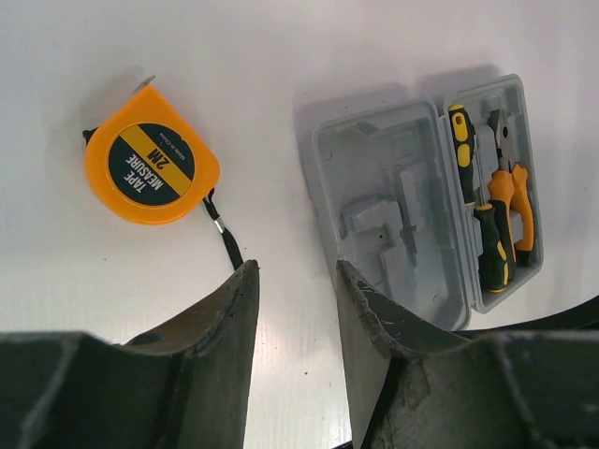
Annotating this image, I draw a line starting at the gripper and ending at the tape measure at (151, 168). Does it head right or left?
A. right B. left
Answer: B
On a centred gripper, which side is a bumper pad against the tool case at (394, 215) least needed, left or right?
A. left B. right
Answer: A
